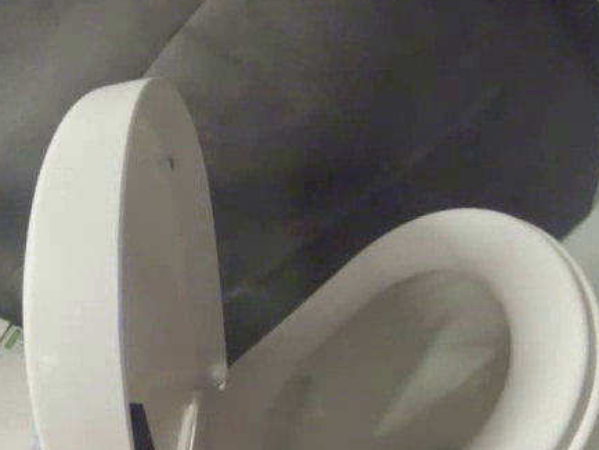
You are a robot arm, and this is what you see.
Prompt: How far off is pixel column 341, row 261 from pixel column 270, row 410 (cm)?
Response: roughly 39 cm

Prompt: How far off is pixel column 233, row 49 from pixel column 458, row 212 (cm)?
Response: roughly 40 cm

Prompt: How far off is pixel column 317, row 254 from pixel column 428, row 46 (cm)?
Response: roughly 45 cm

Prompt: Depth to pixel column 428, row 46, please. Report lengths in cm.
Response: The camera is 63 cm from pixel column 428, row 46.

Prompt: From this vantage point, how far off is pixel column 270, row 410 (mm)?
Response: 471 mm.

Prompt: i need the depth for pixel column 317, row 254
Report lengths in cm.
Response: I'd estimate 79 cm.

